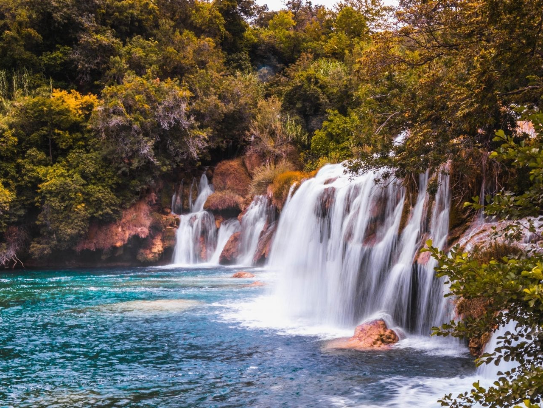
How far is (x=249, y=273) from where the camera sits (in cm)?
2231

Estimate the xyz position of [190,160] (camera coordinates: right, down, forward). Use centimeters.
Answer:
(-562, -303, 3252)

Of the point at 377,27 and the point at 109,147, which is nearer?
the point at 377,27

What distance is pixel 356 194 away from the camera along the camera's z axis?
1540 cm

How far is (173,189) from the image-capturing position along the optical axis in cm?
3204

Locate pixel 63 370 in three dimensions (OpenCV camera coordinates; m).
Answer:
(-3.99, 3.21, 9.05)

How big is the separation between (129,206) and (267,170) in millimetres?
8794

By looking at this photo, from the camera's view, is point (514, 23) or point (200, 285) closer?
point (514, 23)

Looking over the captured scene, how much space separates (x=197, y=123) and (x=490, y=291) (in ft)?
91.3

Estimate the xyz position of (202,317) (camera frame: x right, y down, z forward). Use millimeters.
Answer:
(-1962, 3255, 13381)

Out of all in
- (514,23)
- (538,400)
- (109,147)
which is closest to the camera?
(538,400)

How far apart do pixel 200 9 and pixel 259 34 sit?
25.5 ft

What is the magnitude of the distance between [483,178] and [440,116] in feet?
5.90

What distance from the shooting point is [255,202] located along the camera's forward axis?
28017 millimetres

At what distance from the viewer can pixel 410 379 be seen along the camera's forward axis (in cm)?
810

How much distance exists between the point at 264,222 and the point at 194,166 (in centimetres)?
846

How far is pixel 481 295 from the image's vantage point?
3.30 metres

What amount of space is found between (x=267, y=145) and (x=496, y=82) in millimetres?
22435

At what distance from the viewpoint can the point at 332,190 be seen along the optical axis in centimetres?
1686

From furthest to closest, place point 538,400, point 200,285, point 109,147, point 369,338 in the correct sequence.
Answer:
point 109,147, point 200,285, point 369,338, point 538,400

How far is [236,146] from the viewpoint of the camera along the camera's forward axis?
3395 cm

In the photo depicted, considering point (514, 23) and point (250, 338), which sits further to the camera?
point (250, 338)

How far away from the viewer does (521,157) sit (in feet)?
11.5
